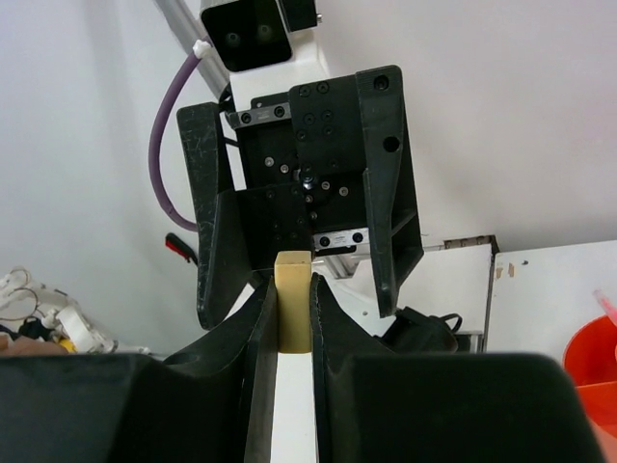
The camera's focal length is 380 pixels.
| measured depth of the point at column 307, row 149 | 21.0 cm. |
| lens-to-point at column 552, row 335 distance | 48.9 cm. |
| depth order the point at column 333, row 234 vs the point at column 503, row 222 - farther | The point at column 503, row 222. |
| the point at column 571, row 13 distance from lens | 44.1 cm. |
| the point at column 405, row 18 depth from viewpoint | 51.2 cm. |
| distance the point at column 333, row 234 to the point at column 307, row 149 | 5.2 cm. |
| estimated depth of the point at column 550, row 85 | 49.4 cm. |
